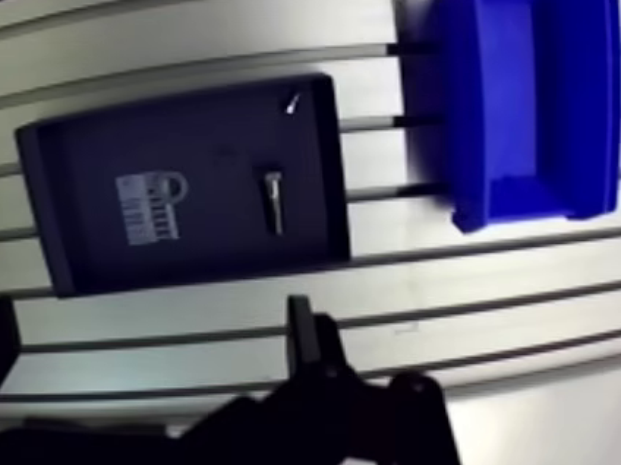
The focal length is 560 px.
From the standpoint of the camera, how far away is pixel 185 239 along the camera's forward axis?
0.387 meters

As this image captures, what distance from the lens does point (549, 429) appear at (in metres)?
0.472

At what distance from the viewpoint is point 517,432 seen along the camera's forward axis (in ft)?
1.537

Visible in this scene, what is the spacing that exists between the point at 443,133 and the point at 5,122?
312 millimetres

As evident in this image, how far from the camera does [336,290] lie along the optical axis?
16.38 inches

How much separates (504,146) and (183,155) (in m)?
0.228

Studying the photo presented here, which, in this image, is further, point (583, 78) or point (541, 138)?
point (541, 138)

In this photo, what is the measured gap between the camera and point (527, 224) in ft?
1.363

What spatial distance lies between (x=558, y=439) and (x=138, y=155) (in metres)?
0.451

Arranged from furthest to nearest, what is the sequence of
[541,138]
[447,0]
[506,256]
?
[506,256], [541,138], [447,0]

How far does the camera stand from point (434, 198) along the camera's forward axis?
400 millimetres

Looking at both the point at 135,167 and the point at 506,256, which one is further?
the point at 506,256

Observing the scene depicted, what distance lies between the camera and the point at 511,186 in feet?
1.284

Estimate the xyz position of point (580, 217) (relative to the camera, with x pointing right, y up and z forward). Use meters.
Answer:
(0.194, 0.012, 0.369)

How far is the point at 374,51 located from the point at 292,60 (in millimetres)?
57

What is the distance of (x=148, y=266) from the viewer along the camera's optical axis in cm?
39.1

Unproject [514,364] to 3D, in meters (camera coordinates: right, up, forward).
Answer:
(0.179, -0.113, 0.456)

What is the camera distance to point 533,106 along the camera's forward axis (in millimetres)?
381

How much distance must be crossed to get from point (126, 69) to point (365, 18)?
163mm

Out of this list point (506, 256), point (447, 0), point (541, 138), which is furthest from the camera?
point (506, 256)

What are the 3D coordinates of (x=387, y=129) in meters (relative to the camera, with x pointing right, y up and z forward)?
(0.053, 0.071, 0.381)

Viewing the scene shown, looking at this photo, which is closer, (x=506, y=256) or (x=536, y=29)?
(x=536, y=29)

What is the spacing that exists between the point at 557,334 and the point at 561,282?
49mm
